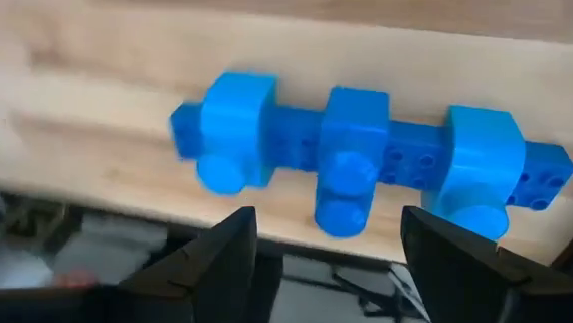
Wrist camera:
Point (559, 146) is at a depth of 16.5 centimetres.
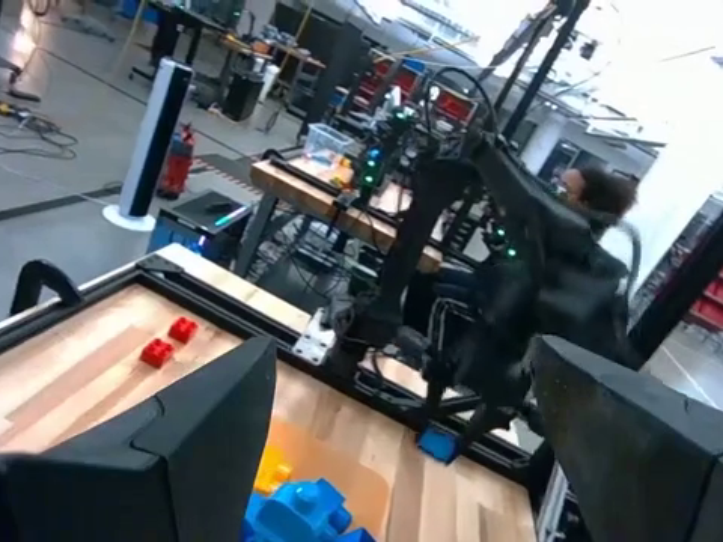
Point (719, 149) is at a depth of 350.2 centimetres.
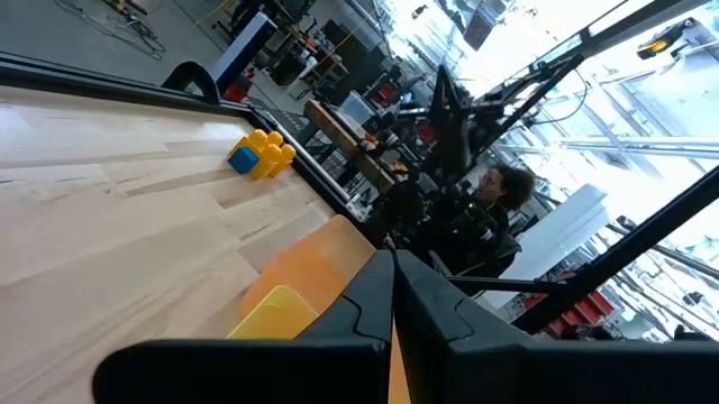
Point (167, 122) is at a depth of 49.3 centimetres.
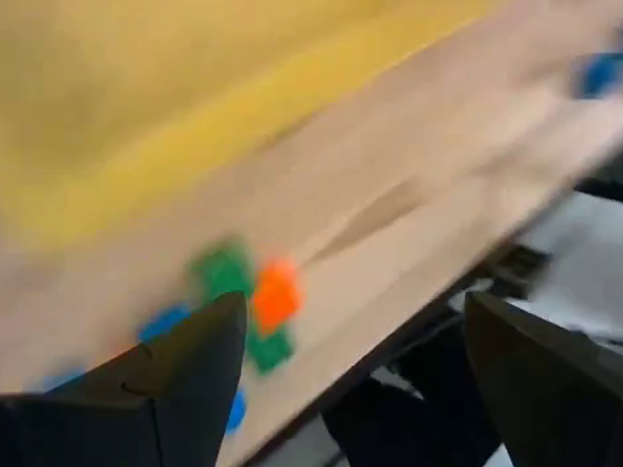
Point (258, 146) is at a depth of 25.7 centimetres.
